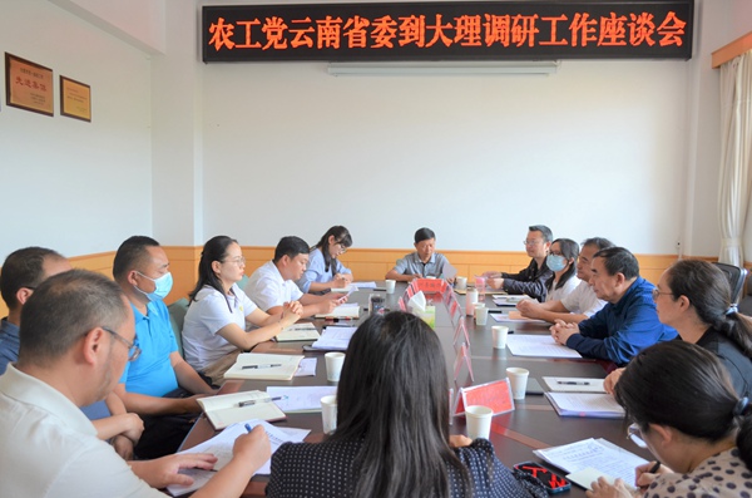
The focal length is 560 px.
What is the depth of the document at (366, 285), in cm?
450.2
